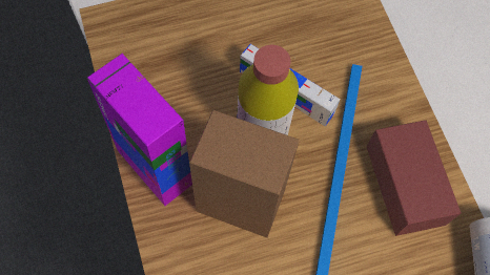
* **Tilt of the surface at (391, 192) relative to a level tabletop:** 89 deg
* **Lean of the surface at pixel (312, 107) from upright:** 1 deg
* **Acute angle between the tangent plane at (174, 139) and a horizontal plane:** 90 deg
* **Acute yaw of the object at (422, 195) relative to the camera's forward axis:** 17 deg
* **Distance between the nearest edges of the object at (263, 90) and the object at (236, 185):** 3 centimeters
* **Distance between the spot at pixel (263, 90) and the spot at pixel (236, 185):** 9 centimeters
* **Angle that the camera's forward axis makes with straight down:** 25 deg
